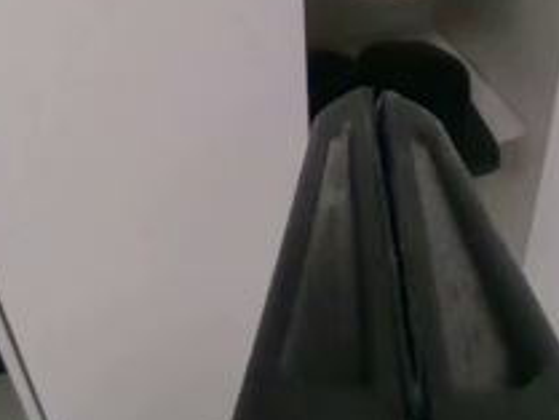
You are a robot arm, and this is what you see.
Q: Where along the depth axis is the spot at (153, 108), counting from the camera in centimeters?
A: Close to 53.5 cm.
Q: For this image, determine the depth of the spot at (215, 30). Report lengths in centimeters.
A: The camera is 51.4 cm from the spot at (215, 30).
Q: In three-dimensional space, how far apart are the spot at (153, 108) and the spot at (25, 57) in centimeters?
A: My estimate is 8.4 cm.
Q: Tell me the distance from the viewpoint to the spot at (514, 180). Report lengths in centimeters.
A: Estimated at 76.5 cm.
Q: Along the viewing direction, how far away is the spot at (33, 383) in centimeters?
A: Looks like 66.5 cm.
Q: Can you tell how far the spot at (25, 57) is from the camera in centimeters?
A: Close to 48.7 cm.
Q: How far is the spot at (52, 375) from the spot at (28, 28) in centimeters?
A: Approximately 29.5 cm.
